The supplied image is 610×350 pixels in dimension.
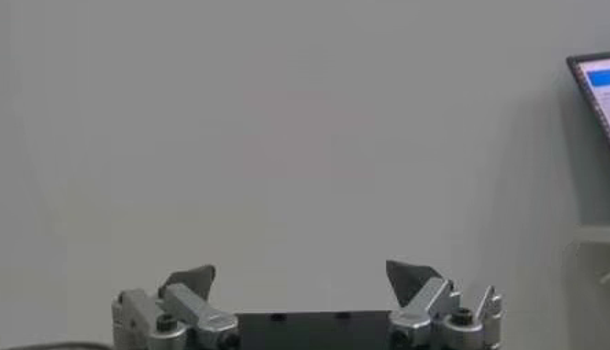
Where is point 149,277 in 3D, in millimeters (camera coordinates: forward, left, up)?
(626, 219, -144)

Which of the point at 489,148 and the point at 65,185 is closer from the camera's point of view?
the point at 65,185

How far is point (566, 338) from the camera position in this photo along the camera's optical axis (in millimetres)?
689

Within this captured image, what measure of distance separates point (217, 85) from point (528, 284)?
55.1cm

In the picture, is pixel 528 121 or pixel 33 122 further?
pixel 528 121

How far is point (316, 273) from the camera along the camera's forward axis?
653mm

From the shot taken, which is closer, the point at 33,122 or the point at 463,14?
the point at 33,122

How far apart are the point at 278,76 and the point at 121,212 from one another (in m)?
0.30

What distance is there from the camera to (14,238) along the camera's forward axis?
610 millimetres

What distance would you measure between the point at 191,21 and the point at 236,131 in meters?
0.18

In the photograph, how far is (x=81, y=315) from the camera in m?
0.61

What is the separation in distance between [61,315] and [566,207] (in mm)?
760

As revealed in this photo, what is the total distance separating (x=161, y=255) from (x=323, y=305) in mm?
241

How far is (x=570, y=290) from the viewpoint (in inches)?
27.43

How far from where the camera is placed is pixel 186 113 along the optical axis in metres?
0.65

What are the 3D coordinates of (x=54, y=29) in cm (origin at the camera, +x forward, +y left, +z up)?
(63.6, 36.2, 21.0)

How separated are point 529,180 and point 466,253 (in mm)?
152

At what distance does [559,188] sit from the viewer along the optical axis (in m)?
0.71

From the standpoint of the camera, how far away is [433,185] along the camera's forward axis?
685 millimetres

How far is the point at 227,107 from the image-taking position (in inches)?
25.82

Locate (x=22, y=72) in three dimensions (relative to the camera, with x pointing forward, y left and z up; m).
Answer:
(0.627, 0.403, 0.147)
